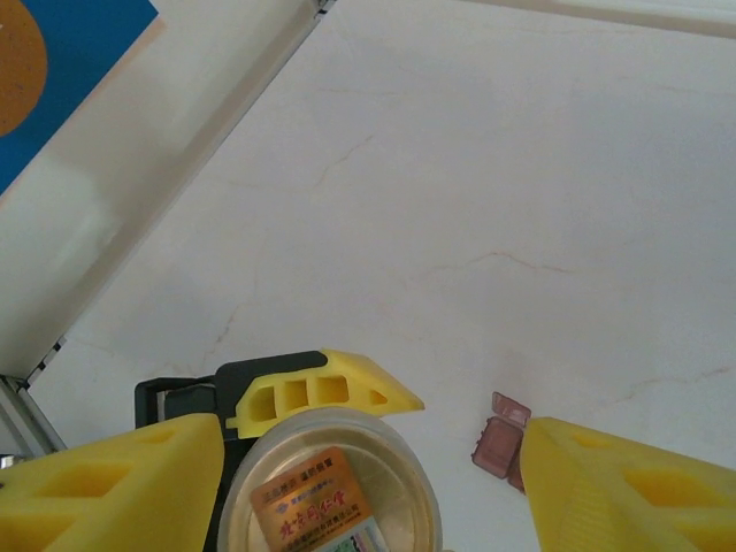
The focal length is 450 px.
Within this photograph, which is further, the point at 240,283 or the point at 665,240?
the point at 240,283

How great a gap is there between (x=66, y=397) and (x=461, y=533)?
18.29 inches

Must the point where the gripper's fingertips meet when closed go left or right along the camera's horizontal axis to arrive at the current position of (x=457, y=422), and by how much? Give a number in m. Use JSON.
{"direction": "right", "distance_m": 0.073}

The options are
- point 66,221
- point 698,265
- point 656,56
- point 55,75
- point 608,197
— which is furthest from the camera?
point 66,221

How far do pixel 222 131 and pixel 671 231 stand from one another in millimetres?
560

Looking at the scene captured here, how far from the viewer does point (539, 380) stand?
0.361 m

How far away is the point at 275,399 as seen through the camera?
15.6 centimetres

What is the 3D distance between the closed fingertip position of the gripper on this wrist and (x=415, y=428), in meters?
0.301

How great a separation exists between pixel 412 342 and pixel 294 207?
0.712 feet

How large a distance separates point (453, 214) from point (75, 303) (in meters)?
0.518

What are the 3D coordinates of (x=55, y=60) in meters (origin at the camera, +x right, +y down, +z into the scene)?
(-0.341, -0.237, 0.492)

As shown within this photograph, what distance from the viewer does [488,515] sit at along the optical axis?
33.4 centimetres

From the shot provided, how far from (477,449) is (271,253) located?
29.6 centimetres

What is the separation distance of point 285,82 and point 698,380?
0.573 meters

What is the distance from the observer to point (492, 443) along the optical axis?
0.332 metres

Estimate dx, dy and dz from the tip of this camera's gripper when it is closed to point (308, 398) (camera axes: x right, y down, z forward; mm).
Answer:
(-21, 9, 62)

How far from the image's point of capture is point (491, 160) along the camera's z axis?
0.458 metres

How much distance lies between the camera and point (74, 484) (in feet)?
0.235

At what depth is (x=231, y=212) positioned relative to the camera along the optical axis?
0.552 metres

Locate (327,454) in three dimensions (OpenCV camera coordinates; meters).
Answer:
(-0.010, 0.048, 0.121)

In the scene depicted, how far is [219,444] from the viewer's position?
0.094 metres

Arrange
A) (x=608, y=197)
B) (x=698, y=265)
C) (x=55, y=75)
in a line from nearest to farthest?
(x=698, y=265), (x=608, y=197), (x=55, y=75)

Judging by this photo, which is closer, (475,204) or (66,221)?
(475,204)

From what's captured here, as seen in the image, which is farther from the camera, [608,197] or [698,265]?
[608,197]

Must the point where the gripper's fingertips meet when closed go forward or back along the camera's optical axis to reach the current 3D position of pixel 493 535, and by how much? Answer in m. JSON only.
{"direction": "forward", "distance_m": 0.234}

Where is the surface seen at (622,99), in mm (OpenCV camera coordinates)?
(250, -172, 436)

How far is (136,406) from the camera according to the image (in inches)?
6.58
